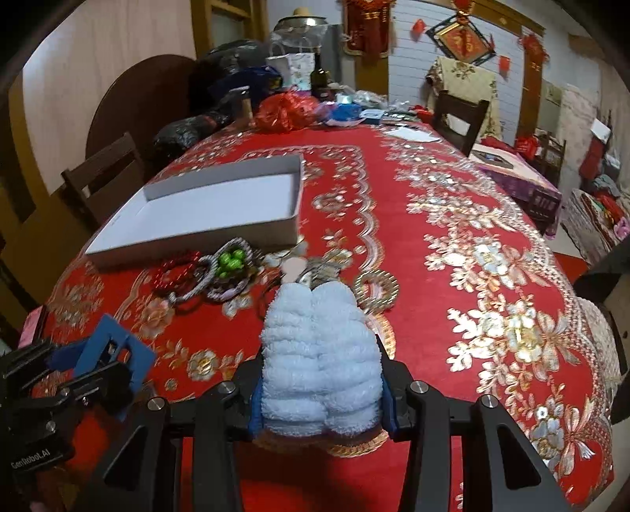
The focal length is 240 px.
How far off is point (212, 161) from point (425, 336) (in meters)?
0.596

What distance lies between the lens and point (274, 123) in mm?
645

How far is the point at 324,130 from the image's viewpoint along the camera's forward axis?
2.112ft

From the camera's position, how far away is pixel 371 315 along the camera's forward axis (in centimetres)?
19.1

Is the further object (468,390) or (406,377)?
(468,390)

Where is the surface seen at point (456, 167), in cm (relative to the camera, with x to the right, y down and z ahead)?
(30.0, -24.3, 42.0)

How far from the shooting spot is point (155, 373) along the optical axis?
0.529 ft

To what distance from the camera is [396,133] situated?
1.985 ft

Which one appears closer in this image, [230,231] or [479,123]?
[230,231]

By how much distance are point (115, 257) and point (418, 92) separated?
305.0 centimetres

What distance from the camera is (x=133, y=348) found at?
12.9 cm

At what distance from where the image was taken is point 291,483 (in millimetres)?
109

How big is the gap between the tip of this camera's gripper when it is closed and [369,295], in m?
0.092

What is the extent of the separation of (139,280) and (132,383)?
0.169 metres

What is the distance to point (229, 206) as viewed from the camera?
0.328 m

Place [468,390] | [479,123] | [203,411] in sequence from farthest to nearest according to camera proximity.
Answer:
[479,123]
[468,390]
[203,411]

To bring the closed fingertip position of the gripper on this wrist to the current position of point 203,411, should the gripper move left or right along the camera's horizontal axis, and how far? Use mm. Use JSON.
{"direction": "left", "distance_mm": 39}

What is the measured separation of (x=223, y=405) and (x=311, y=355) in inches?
1.53

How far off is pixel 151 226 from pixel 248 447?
1.173 feet

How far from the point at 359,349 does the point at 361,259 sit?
0.509 feet

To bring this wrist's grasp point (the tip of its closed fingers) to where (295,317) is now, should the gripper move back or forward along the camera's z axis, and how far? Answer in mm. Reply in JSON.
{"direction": "back", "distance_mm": 24}

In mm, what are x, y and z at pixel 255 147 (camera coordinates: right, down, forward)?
(-161, -347, 556)

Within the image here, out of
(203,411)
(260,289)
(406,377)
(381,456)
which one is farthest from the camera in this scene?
(260,289)

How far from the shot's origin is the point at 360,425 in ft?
0.245

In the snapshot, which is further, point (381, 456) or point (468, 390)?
point (468, 390)

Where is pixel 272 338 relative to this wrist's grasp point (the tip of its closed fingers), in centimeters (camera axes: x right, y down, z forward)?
(-2.0, -1.2, -2.9)

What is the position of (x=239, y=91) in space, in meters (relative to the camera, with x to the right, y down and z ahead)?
(-0.275, -0.677, 0.644)
